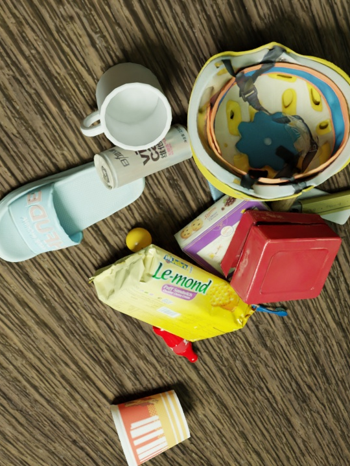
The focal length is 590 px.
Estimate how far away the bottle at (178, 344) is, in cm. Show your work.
Endpoints: (154, 331), (197, 355)
Physical size ≈ 9.0 cm
Size in pixels = √((197 - 154)² + (355 - 331)²) = 49 px
Depth = focal length × physical size / size in pixels = 590 × 9.0 / 49 = 108.4 cm
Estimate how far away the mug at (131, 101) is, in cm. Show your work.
Endpoints: (146, 67), (115, 145)
Physical size ≈ 11.3 cm
Size in pixels = √((146 - 115)² + (145 - 67)²) = 84 px
Depth = focal length × physical size / size in pixels = 590 × 11.3 / 84 = 79.4 cm
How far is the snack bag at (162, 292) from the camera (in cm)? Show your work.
Endpoints: (110, 265), (238, 328)
Physical size ≈ 23.2 cm
Size in pixels = √((238 - 110)² + (328 - 265)²) = 143 px
Depth = focal length × physical size / size in pixels = 590 × 23.2 / 143 = 95.7 cm
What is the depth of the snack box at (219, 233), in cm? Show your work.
Endpoints: (257, 201), (208, 270)
Physical size ≈ 13.9 cm
Size in pixels = √((257 - 208)² + (270 - 201)²) = 85 px
Depth = focal length × physical size / size in pixels = 590 × 13.9 / 85 = 96.5 cm
